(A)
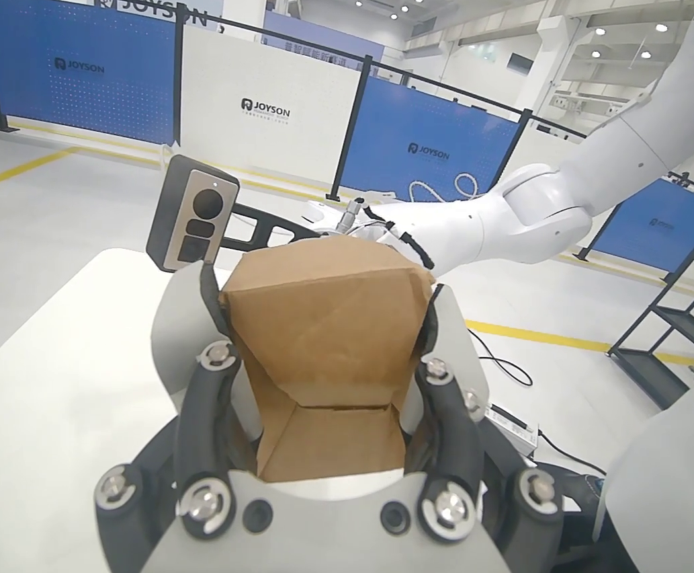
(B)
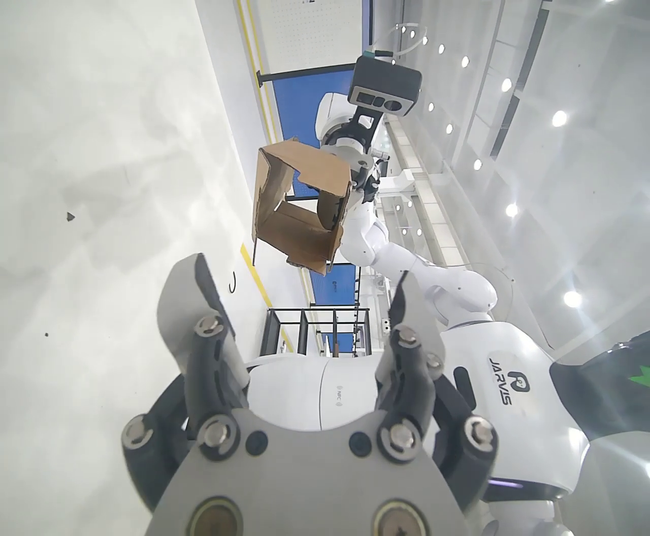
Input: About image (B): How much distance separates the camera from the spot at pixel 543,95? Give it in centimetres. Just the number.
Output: 334.3
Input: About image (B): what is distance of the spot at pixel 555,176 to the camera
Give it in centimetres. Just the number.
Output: 340.5
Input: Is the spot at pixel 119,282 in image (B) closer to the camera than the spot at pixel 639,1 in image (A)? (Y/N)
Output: Y.
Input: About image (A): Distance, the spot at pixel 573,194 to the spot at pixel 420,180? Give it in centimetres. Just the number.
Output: 275.5
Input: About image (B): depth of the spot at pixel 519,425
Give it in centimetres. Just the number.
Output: 32.7
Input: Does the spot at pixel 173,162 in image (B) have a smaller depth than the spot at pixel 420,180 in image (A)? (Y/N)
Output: Y.
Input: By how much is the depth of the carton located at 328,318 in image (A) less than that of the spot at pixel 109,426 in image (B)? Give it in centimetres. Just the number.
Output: 12.7
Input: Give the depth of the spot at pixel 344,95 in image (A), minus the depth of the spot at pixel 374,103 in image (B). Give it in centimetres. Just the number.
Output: 229.0
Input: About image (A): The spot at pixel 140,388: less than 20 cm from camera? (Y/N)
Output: N.
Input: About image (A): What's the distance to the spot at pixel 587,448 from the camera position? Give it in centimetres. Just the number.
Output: 132.8
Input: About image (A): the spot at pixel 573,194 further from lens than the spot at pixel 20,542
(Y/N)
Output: Y.
